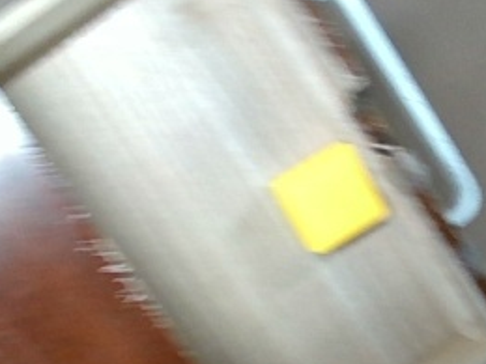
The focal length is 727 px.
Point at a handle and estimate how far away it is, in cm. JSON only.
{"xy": [400, 103], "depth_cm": 44.0}
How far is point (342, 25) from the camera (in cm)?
43.6
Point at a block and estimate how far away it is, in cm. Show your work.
Pixel: (331, 194)
Edges: (289, 223), (370, 175)
Span in pixels = sqrt((370 - 289)^2 + (223 - 175)^2) = 94 px
Physical span: about 5.6 cm
Depth = focal length * physical span / span in pixels = 727 * 5.6 / 94 = 43.3 cm
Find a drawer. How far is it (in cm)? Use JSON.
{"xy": [187, 141], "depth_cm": 45.5}
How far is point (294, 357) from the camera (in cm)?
47.9
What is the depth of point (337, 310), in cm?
47.6
